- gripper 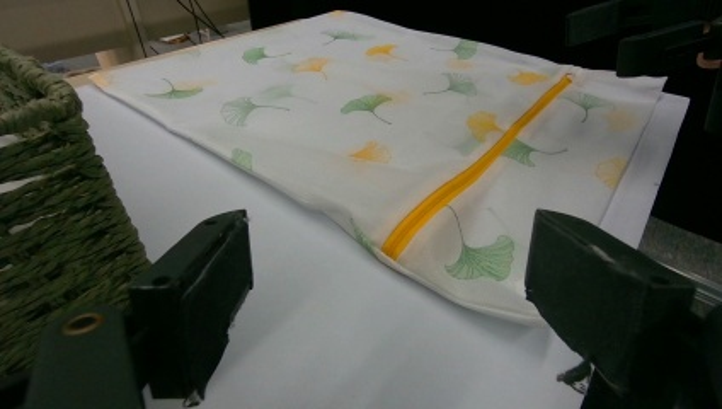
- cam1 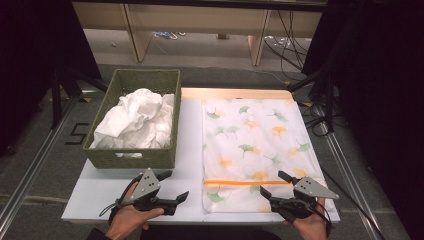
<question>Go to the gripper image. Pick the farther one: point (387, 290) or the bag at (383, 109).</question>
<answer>the bag at (383, 109)</answer>
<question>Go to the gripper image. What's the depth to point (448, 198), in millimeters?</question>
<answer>roughly 271 mm</answer>
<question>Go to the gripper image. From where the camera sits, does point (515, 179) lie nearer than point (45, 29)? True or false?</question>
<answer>true</answer>
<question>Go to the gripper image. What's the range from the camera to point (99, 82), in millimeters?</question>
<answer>roughly 389 mm</answer>
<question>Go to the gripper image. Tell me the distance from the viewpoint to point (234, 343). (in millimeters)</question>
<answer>roughly 178 mm</answer>
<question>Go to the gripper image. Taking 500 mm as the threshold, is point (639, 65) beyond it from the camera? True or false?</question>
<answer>false</answer>
